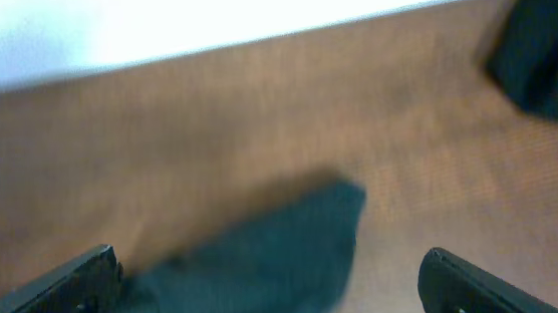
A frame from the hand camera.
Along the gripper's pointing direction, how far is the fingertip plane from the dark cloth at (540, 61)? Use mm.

Something like 148 mm.

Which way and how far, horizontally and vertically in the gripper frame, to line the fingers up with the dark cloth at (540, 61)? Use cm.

Move 18.0 cm right and 3.2 cm up.

